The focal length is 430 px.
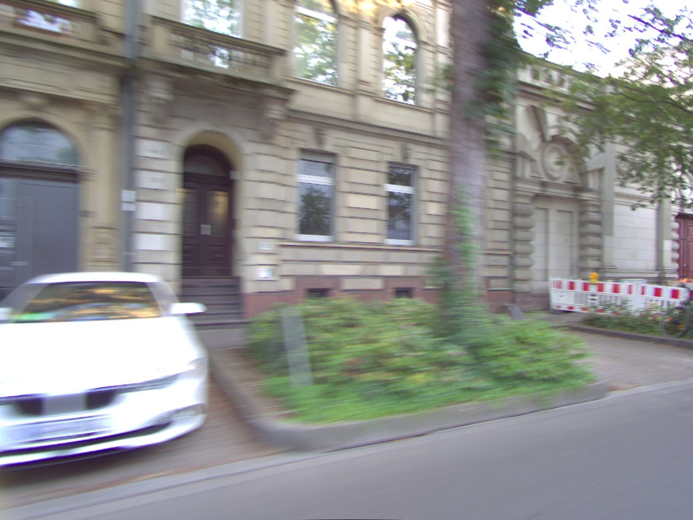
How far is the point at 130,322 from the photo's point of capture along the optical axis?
3928 millimetres

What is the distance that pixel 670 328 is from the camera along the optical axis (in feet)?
30.8

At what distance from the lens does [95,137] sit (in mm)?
8274

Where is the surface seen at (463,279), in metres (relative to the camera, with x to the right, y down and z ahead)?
(1.39, 0.22, 5.03)

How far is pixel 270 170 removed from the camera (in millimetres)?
9792

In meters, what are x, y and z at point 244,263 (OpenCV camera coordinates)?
(-2.27, 0.08, 9.55)

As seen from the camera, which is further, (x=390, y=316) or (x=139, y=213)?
(x=139, y=213)

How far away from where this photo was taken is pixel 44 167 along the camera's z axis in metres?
8.24

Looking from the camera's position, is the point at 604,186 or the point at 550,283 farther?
the point at 604,186

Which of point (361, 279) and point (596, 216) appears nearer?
point (361, 279)

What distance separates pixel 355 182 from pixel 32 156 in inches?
268

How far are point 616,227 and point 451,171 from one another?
14.1 metres

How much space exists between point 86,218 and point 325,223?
655cm

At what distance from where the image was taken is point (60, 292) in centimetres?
496

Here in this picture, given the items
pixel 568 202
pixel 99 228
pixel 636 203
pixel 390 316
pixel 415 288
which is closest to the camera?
pixel 390 316

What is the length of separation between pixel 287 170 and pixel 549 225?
9.60 m

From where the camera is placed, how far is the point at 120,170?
343 inches

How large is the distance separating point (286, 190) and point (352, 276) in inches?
104

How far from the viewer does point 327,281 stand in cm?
1050

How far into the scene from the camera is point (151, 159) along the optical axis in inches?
341

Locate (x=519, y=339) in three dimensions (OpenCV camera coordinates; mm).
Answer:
(2149, 944, 5265)

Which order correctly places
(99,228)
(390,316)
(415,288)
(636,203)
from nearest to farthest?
(390,316) < (99,228) < (415,288) < (636,203)

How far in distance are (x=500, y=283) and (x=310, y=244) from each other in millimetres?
6439
